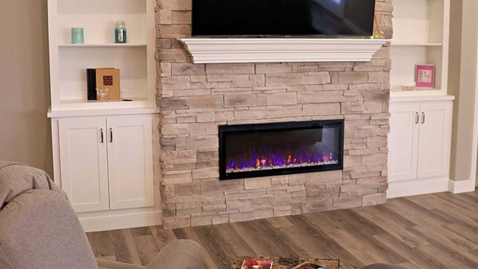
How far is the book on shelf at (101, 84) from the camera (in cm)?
427.7
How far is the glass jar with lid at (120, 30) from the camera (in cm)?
418.8
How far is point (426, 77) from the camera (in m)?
5.234
